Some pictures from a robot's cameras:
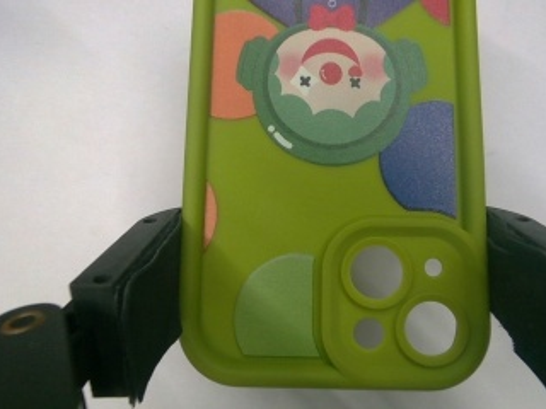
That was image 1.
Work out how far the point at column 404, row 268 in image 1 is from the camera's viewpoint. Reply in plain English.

The scene depth at the point at column 404, row 268 in image 1 is 85 mm.

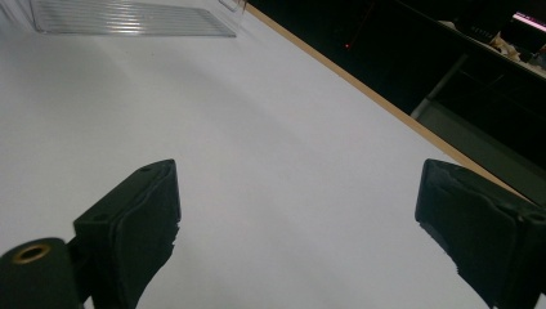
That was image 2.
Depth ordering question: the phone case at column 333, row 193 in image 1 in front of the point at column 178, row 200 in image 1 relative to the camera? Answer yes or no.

Yes.

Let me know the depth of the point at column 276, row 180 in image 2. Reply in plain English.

The distance between the lens and the point at column 276, row 180 in image 2 is 237 mm.

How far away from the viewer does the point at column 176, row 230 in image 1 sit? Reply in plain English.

The depth of the point at column 176, row 230 in image 1 is 88 mm.

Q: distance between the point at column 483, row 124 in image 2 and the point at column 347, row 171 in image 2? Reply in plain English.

distance from the point at column 483, row 124 in image 2 to the point at column 347, row 171 in image 2 is roughly 1592 mm

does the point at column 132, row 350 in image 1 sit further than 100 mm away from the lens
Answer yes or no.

No.

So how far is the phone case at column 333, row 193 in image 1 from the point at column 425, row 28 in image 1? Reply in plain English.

Measured in 3D, the distance from the phone case at column 333, row 193 in image 1 to the point at column 425, row 28 in image 1 is 48 mm.

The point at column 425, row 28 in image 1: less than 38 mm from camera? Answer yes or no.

No.

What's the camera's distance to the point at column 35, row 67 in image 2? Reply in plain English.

The camera sees the point at column 35, row 67 in image 2 at a depth of 232 mm.

